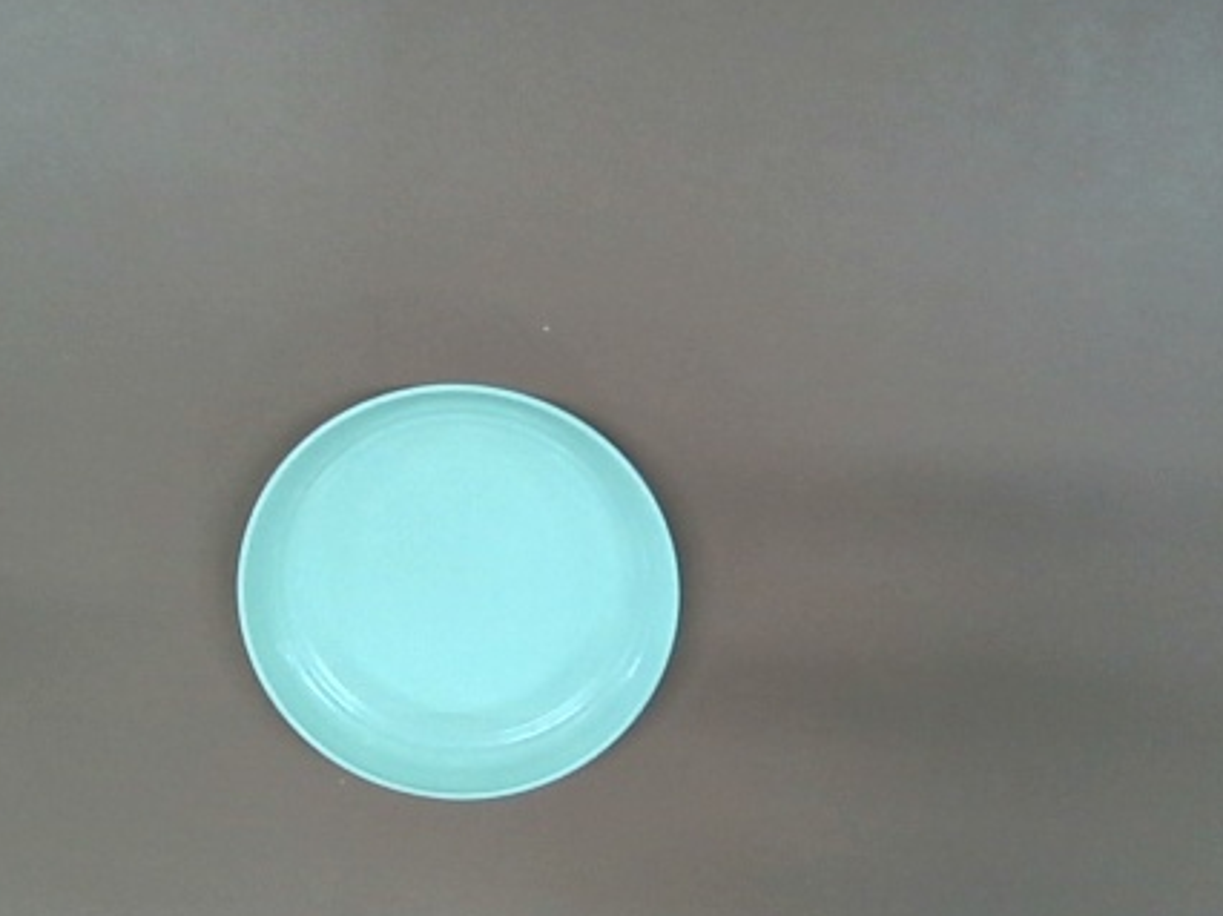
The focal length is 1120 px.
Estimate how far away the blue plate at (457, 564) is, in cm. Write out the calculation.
Actual size ~ 20.4 cm
Opposite edges: (239, 591), (678, 591)
Size in pixels = 678 - 239 = 439 px
Depth = focal length * actual size / size in pixels = 1120 * 20.4 / 439 = 52.0 cm
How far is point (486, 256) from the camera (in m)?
0.482
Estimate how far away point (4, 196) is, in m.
0.471
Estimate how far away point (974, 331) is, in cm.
49.5
